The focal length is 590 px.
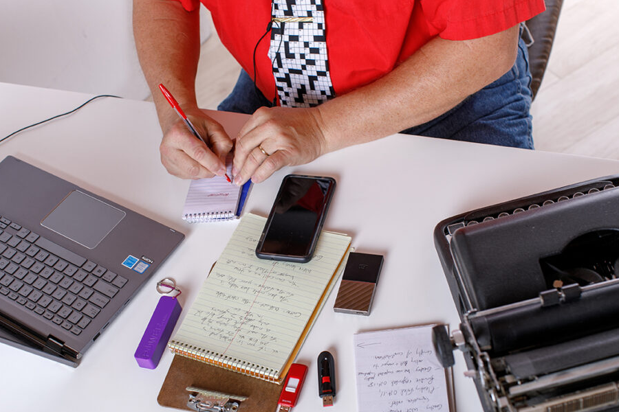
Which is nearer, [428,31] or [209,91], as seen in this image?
[428,31]

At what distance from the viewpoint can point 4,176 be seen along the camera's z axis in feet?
3.86

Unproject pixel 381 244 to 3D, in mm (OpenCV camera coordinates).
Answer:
(123, 67, 1008)

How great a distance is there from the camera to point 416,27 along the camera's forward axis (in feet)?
3.84

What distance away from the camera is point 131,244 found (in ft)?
3.50

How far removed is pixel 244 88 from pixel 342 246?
0.66m

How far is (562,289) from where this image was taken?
0.70 meters

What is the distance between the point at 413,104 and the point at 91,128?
697 mm

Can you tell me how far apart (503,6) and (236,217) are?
598 mm

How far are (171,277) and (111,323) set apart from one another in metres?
0.12

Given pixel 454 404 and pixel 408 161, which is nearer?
pixel 454 404

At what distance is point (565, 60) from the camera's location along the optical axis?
244cm

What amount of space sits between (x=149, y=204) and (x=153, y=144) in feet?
0.54

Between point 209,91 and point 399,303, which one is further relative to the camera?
point 209,91

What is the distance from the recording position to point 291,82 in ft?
4.15

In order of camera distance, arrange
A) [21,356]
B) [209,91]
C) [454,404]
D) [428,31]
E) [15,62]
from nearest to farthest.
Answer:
[454,404] < [21,356] < [428,31] < [15,62] < [209,91]

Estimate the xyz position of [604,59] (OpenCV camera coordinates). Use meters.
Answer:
(1.20, -0.60, 2.41)

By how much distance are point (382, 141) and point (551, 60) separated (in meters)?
1.63

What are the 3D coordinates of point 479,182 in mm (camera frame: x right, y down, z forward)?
(306, -41, 1057)

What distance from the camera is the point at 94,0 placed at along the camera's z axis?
7.14 ft

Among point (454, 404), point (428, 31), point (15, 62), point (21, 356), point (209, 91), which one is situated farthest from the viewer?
point (209, 91)

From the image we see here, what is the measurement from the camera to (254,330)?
0.92 meters

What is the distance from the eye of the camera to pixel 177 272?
1.03 m
